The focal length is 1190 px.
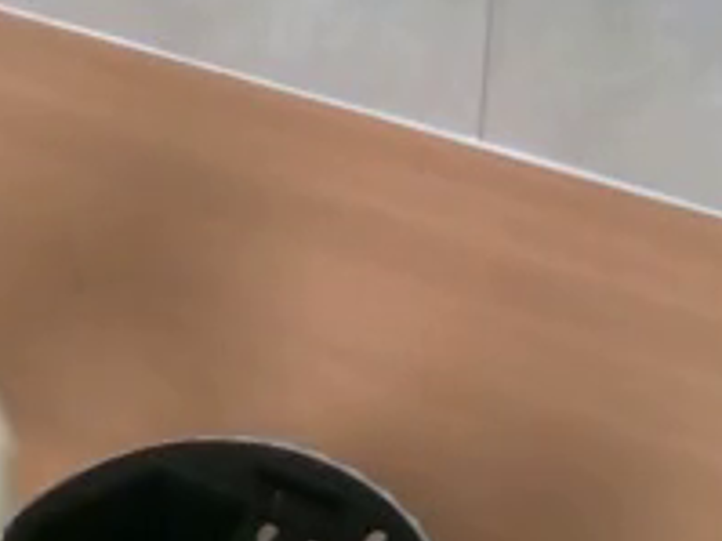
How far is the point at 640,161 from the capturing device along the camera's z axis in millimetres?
787

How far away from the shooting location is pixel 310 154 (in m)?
0.874

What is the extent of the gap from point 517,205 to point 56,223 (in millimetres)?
320

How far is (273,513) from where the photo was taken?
0.358 meters

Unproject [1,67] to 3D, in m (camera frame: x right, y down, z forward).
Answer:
(-0.298, -0.167, 0.986)

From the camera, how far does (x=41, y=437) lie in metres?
0.663

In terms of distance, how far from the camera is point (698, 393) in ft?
2.239

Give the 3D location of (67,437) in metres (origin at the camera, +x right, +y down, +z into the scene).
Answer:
(-0.167, 0.096, 0.664)

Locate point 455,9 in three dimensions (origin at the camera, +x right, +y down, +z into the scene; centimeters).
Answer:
(6.1, -16.8, 79.0)

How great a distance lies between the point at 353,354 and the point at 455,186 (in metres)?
0.170

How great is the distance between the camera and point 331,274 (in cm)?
78.4

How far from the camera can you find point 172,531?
1.184 ft

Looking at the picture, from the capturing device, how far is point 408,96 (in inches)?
33.58

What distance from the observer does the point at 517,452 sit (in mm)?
651
